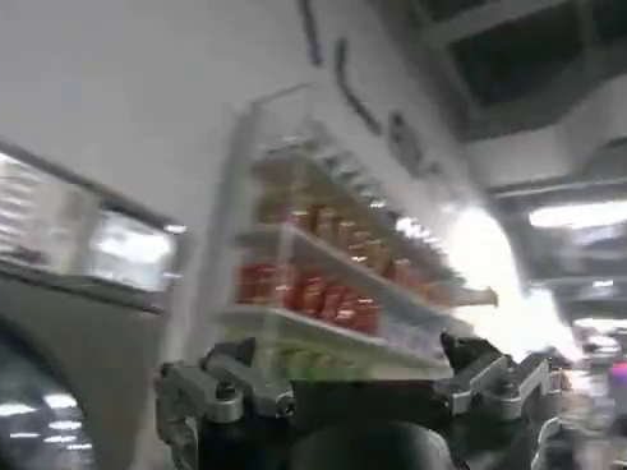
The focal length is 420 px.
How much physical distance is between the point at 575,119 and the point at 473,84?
3.589ft

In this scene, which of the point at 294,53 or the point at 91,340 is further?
the point at 294,53

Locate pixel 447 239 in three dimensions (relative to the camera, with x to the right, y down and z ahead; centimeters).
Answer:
(130.6, 4.5, 405.8)

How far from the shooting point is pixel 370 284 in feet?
7.01

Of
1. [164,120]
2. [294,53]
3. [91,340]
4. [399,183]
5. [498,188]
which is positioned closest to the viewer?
[91,340]

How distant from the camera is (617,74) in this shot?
3.74 m

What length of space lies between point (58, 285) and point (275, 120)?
1656 mm

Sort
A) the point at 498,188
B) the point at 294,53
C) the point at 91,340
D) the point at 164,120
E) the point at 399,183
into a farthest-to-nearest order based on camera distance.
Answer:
the point at 498,188, the point at 399,183, the point at 294,53, the point at 164,120, the point at 91,340

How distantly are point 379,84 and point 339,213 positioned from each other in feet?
5.25

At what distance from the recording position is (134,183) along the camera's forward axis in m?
1.52

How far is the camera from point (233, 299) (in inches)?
65.91

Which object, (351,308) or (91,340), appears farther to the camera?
(351,308)

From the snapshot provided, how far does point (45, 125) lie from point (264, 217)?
808 millimetres

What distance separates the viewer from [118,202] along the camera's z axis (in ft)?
1.77

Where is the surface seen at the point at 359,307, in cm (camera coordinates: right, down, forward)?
(22.8, 35.5, 207.0)

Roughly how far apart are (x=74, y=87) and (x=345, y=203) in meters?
1.14

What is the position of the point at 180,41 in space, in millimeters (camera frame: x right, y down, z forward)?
(-536, -782, 1745)

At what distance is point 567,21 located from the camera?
373.1 centimetres

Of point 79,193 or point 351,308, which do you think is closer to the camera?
point 79,193

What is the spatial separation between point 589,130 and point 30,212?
5072 millimetres

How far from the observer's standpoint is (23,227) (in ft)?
1.56

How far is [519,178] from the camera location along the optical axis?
5009mm

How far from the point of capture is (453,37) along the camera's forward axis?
370.4 cm
